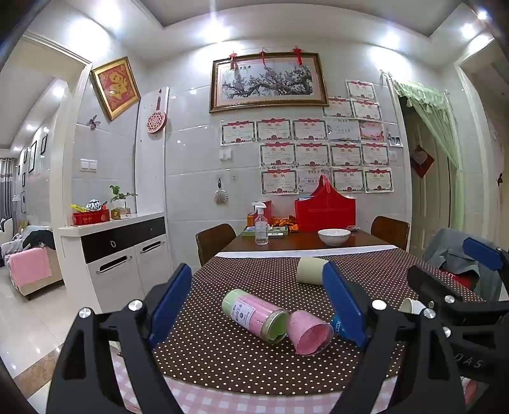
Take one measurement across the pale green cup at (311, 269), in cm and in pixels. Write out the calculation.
Real size: about 7.5 cm
Opposite edges: (309, 284), (313, 257)
Apparent size = sqrt((313 - 309)^2 + (284 - 257)^2) = 27 px
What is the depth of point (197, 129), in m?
1.492
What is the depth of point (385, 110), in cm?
126.8
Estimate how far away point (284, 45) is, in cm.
131.0
